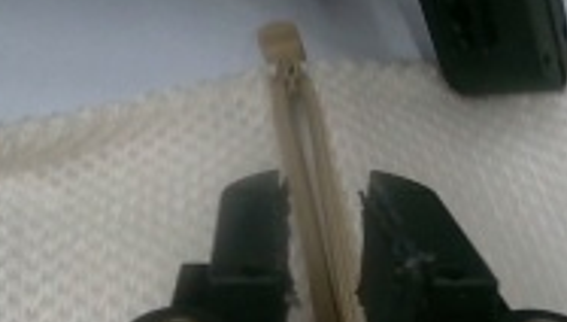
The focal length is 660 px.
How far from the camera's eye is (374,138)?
0.154m

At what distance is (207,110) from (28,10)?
0.198 feet

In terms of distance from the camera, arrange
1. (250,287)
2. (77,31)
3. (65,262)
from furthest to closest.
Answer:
(77,31) → (65,262) → (250,287)

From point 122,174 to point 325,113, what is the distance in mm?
49

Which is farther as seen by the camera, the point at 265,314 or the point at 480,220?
the point at 480,220

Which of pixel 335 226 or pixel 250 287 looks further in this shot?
pixel 335 226

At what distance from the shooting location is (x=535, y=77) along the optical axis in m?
0.137

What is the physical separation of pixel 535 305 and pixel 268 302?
0.272ft

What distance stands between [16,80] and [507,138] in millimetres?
119

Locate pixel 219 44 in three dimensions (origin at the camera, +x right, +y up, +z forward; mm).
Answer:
(-16, 30, 171)

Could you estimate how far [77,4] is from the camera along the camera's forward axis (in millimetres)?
175

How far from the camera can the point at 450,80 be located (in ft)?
0.489

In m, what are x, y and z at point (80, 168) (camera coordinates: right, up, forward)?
(-0.045, -0.002, 0.144)

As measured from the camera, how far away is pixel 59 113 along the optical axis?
0.518 feet

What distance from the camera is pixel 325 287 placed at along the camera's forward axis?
0.401 feet

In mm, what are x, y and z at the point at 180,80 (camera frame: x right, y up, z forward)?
(-26, 20, 165)

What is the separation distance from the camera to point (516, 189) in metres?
0.149

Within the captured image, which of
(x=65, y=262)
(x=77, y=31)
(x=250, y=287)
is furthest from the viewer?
(x=77, y=31)

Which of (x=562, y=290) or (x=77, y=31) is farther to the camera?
(x=77, y=31)

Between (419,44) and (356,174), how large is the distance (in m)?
0.045

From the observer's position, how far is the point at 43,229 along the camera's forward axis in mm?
136

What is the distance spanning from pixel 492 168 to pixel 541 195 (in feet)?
0.039

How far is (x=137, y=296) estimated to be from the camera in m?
0.130
